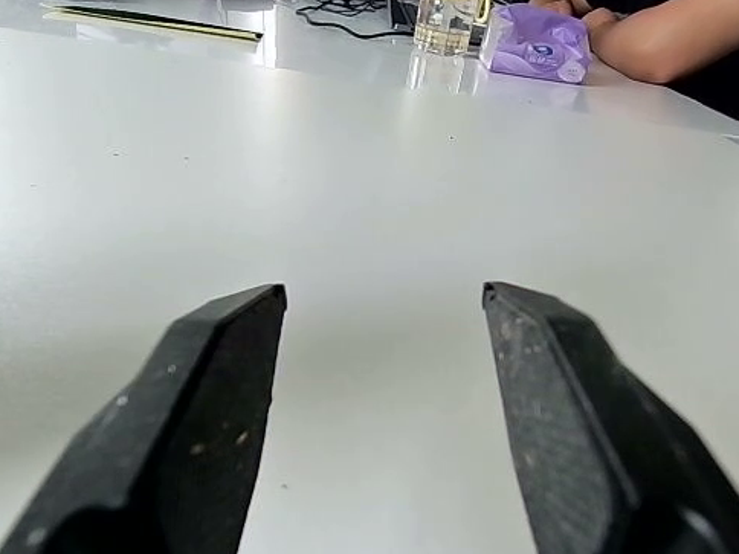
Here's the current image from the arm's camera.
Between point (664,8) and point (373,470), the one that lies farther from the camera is point (664,8).
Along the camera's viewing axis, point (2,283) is fifteen centimetres out.
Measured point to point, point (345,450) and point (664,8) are seventy-five centimetres apart.
